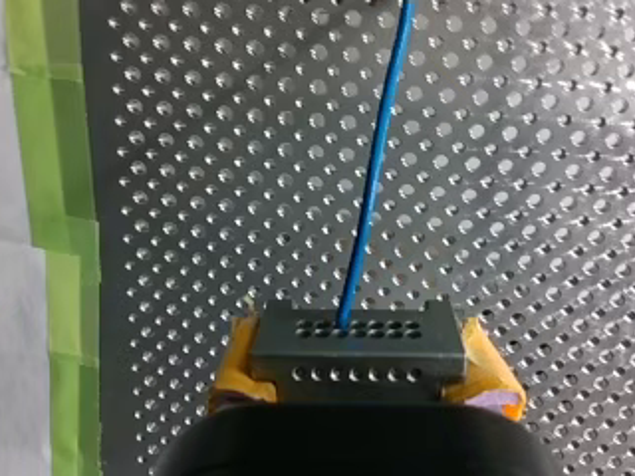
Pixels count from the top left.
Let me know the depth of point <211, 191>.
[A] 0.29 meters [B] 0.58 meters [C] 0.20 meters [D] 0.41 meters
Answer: D
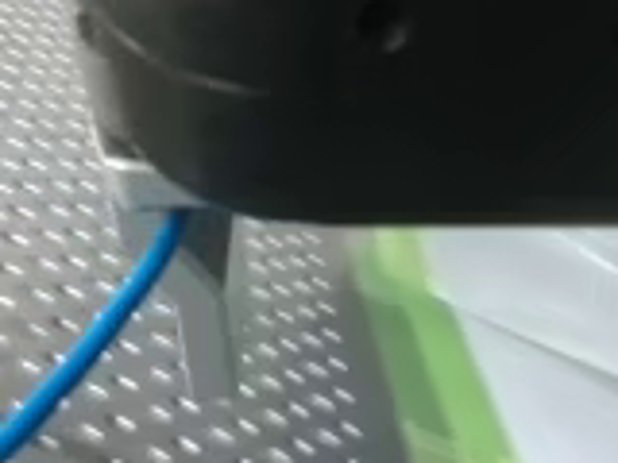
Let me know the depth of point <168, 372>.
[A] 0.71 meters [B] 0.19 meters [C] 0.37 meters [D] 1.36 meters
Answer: C
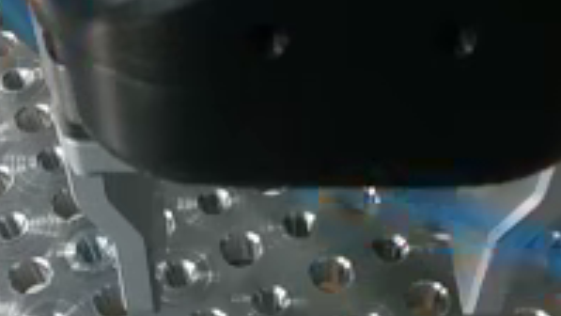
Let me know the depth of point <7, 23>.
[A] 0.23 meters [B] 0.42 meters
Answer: A
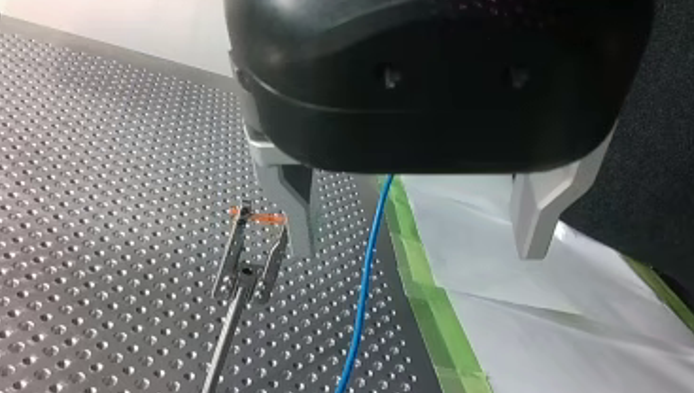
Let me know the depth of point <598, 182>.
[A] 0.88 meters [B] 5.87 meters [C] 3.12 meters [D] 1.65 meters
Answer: A
